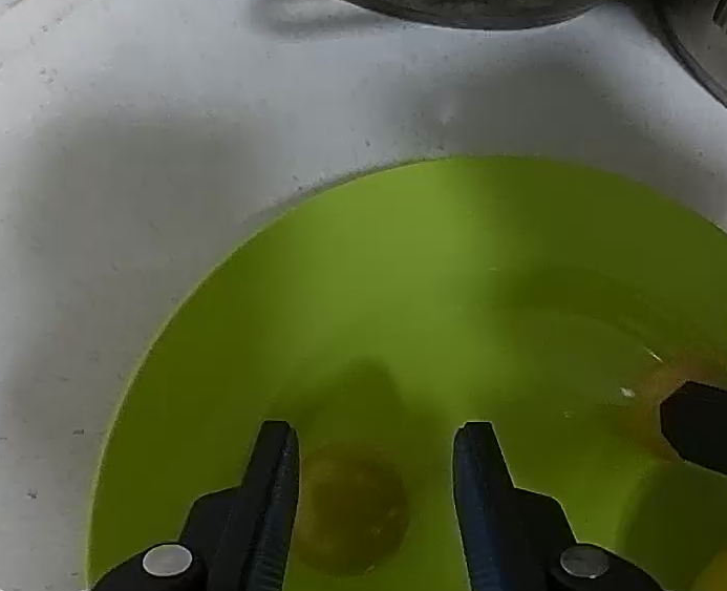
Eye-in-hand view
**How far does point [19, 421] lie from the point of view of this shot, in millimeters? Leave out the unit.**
160

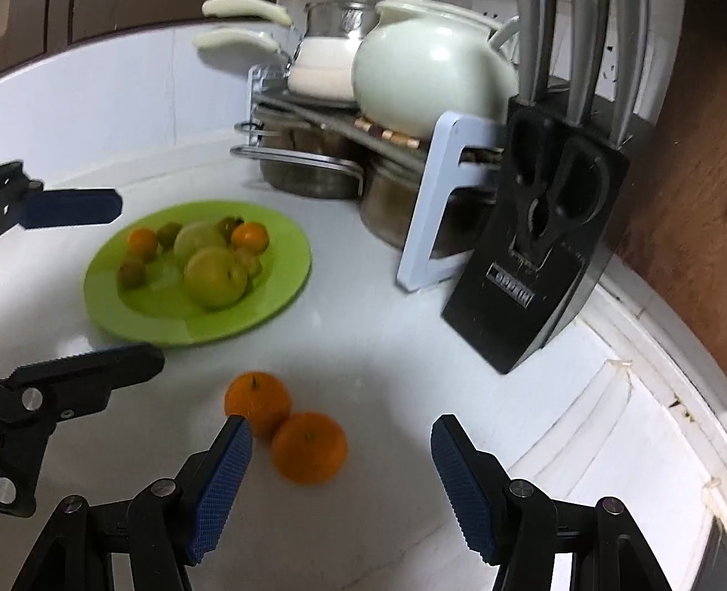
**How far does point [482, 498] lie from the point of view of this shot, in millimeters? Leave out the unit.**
67

